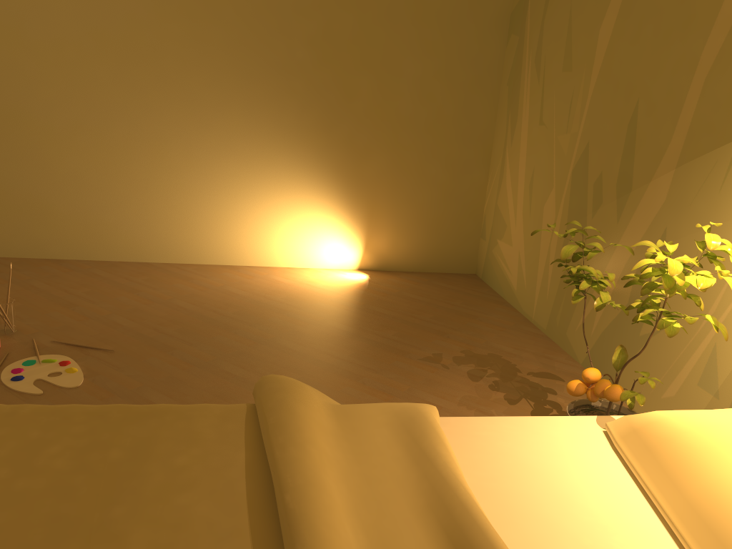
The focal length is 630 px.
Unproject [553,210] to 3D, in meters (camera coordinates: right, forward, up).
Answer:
(1.04, 3.51, 0.35)

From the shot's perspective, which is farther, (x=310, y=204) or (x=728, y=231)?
(x=310, y=204)

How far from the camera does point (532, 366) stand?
3102 millimetres

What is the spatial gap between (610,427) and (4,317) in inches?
103

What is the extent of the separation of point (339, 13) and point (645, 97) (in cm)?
209

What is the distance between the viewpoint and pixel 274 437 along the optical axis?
1362 mm

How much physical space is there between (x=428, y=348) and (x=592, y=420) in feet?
4.83

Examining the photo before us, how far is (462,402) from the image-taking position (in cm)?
267

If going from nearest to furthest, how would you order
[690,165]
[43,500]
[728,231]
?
[43,500]
[728,231]
[690,165]

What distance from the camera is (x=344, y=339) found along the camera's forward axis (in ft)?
10.6

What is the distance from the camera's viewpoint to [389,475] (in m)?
1.37

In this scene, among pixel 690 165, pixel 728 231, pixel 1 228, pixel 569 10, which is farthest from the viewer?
pixel 1 228

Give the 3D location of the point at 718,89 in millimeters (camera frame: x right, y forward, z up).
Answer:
(1276, 2292, 668)

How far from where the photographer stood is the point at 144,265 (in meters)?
4.20

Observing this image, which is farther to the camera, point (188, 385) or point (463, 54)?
point (463, 54)

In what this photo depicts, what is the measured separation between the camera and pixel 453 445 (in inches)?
62.4

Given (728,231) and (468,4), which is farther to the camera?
(468,4)

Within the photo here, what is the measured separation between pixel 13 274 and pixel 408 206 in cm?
255

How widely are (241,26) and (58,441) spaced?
3.21 meters

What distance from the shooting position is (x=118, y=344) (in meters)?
2.95

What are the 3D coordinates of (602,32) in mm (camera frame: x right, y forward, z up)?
(1149, 3075, 1174)

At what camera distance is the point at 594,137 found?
10.2 ft

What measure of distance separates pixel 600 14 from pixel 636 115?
0.66 meters
